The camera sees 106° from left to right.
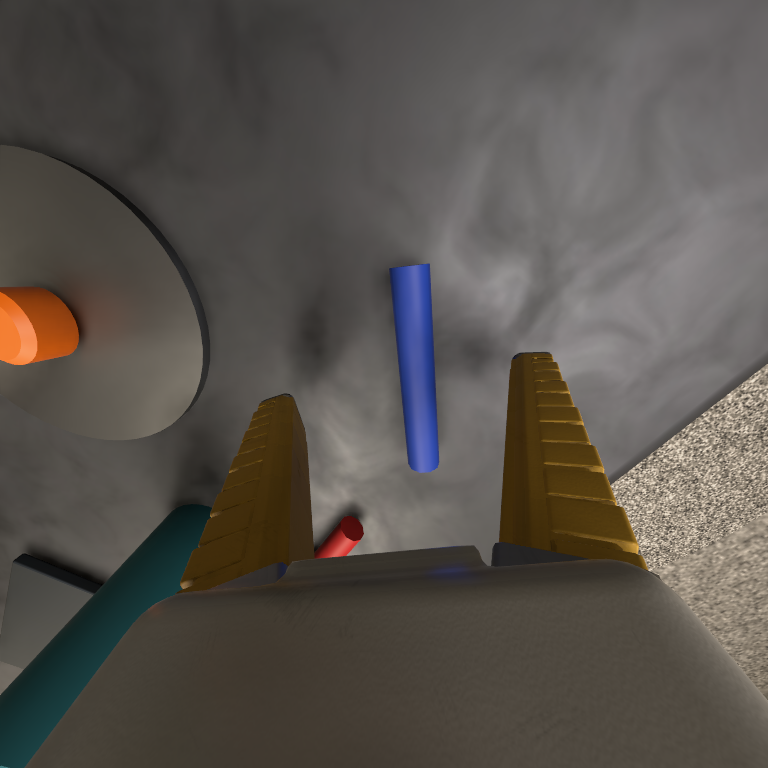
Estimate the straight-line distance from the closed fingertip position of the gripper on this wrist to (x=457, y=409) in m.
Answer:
0.053

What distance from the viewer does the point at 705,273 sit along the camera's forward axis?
159 mm

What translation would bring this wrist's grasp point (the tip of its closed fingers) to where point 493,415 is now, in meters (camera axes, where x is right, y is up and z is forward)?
(0.066, -0.015, 0.032)

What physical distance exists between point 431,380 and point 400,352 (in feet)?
0.083

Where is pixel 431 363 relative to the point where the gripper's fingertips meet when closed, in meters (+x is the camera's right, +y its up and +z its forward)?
(0.018, 0.019, 0.001)

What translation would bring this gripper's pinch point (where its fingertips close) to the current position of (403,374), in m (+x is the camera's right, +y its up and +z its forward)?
(0.002, 0.013, 0.005)

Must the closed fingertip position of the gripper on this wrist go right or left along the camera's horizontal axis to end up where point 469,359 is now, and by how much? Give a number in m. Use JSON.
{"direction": "right", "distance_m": 0.045}

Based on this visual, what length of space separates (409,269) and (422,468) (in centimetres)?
12.5

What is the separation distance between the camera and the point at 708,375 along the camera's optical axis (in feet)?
0.590

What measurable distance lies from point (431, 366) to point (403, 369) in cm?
1.7

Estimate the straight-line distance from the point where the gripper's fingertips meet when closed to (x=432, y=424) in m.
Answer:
0.032

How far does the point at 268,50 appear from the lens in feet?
0.441

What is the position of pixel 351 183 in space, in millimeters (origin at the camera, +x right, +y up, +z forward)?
(-17, 106, 153)

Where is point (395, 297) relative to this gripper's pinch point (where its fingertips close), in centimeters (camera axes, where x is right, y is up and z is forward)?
(-0.4, 5.4, -1.2)

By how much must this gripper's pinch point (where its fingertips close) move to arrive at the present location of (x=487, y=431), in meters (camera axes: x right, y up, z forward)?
(0.064, -0.027, 0.037)

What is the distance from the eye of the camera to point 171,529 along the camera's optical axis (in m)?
0.226

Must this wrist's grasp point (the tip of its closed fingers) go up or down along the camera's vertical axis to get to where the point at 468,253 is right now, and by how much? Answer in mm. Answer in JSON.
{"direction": "up", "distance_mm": 80}

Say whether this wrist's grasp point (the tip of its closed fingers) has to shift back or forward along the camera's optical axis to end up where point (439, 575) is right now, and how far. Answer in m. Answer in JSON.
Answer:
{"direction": "back", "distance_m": 0.123}

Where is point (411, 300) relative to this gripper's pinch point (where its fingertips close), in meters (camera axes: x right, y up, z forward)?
(0.005, 0.051, -0.015)

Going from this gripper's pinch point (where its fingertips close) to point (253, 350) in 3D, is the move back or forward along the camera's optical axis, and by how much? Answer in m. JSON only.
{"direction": "forward", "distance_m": 0.024}
